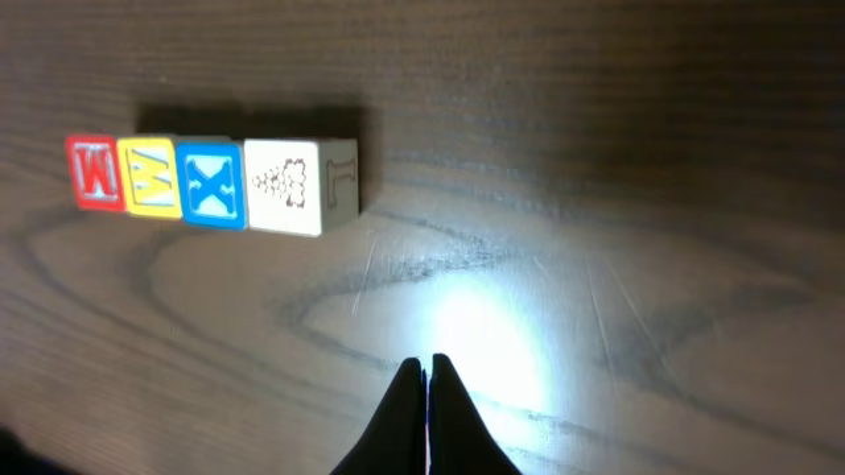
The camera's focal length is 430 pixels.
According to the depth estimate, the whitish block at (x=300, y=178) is 0.140 metres from the camera.
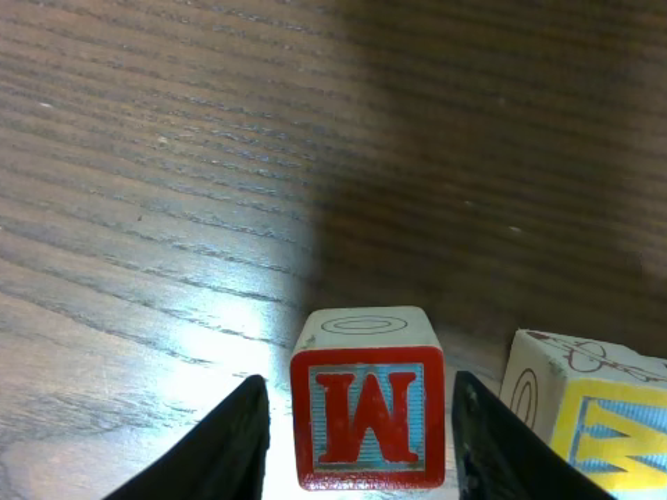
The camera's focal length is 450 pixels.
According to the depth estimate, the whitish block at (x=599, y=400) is 0.087 metres from the camera.
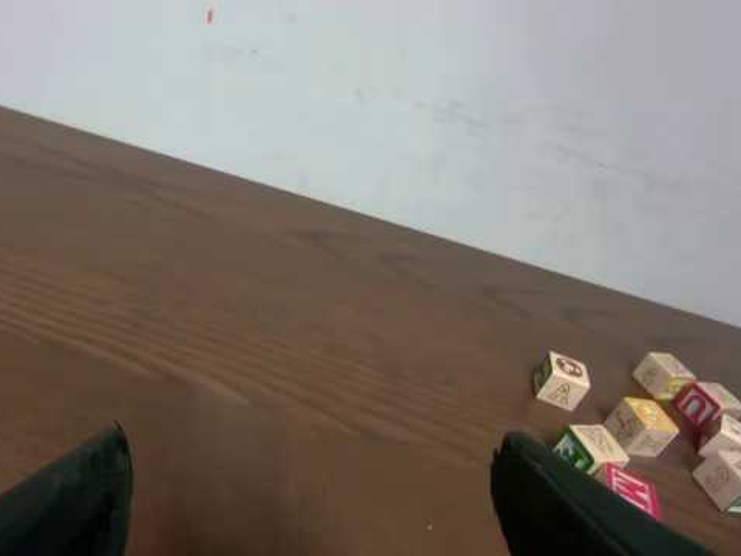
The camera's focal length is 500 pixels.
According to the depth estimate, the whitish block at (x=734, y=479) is 0.340 metres from the camera.
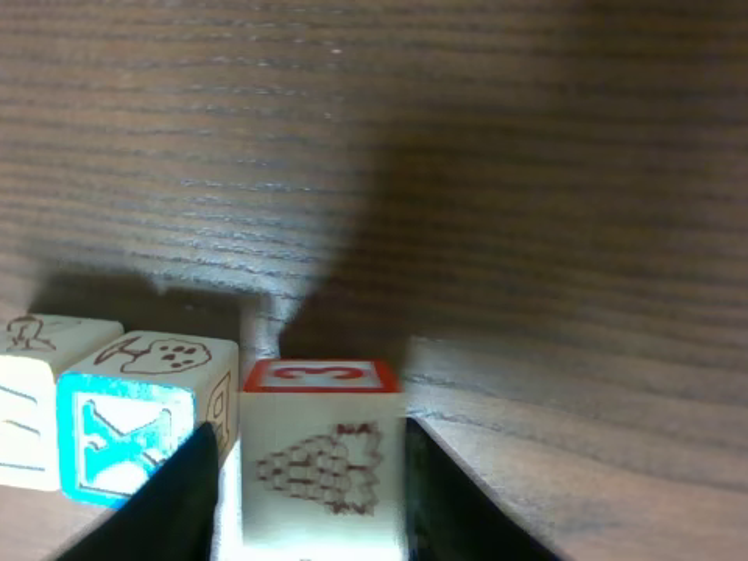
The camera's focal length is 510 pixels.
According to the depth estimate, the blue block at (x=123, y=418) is 0.102 metres from the camera.
